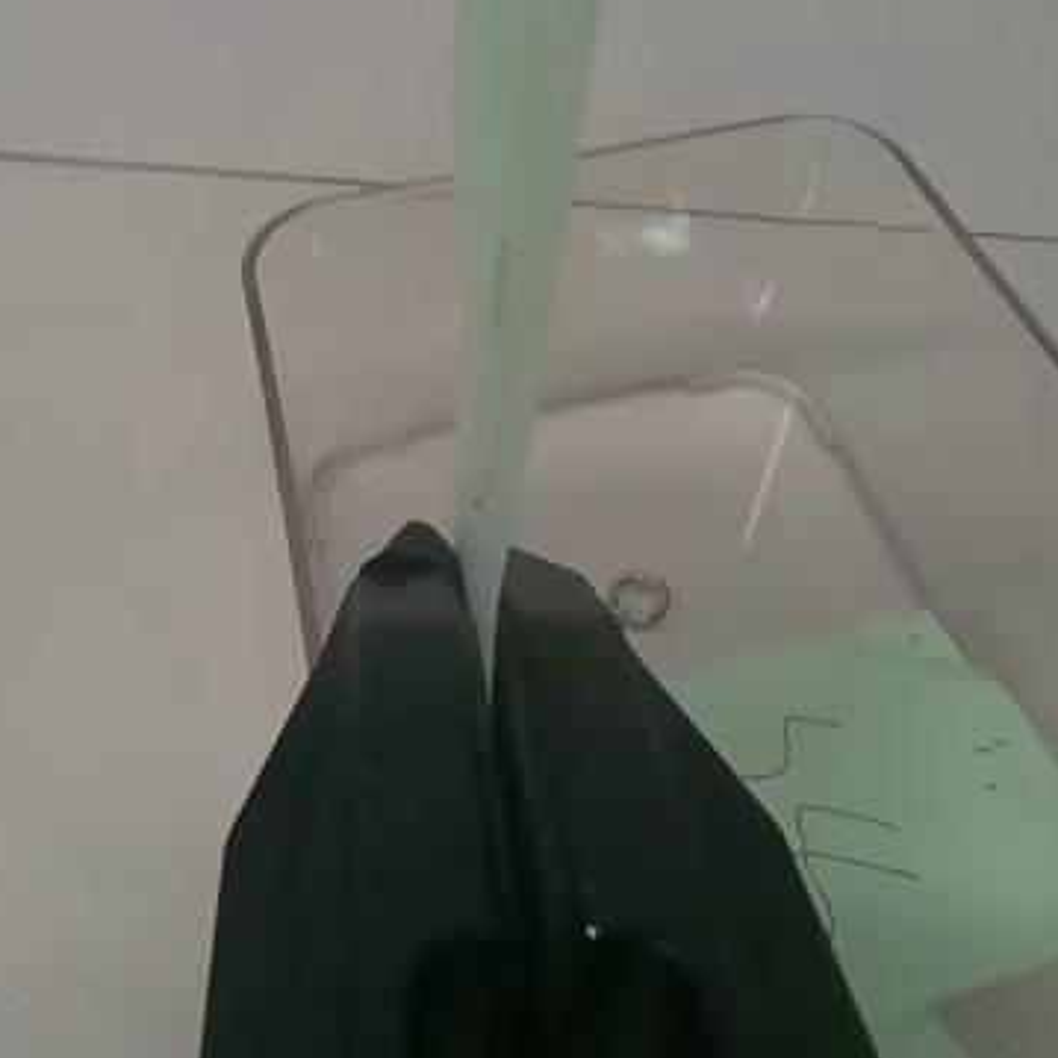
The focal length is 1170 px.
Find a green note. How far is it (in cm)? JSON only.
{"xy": [959, 864], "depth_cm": 15.7}
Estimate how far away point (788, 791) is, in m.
0.167
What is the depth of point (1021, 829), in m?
0.159
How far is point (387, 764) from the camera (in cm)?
6.6
